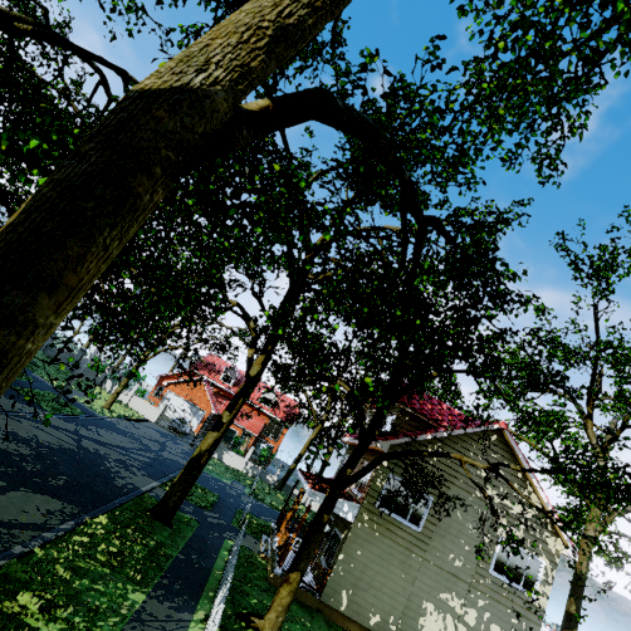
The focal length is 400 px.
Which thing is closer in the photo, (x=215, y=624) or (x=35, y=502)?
(x=215, y=624)

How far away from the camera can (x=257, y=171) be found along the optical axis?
245 inches

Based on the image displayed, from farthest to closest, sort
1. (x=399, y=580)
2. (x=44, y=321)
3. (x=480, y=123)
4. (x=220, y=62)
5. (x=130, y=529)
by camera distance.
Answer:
(x=480, y=123) > (x=399, y=580) > (x=130, y=529) > (x=220, y=62) > (x=44, y=321)

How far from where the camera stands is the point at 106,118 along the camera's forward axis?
260cm

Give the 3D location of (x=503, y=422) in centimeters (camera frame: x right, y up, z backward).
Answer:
(802, -453, -1729)

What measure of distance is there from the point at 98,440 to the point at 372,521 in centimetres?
1511

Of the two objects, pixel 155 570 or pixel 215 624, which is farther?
pixel 155 570

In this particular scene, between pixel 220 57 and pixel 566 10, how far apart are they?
7.66 meters

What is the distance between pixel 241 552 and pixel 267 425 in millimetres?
36693

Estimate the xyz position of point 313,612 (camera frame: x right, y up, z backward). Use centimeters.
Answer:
(-6, -1052, -1482)

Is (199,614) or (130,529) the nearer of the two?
(199,614)

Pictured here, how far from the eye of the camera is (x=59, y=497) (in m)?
13.0

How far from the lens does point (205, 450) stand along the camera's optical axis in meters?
16.7

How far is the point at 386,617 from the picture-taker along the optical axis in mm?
15321

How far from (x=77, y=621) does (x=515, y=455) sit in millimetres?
15982

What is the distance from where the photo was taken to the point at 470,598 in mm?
15765

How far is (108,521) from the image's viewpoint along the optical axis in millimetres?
13180

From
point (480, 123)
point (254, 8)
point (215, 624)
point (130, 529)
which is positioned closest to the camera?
point (254, 8)

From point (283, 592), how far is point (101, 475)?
32.3 ft

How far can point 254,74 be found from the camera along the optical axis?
314cm

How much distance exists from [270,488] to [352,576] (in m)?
22.8

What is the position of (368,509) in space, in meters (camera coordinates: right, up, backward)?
(2.12, -7.60, -16.20)

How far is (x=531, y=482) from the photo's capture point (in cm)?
1700
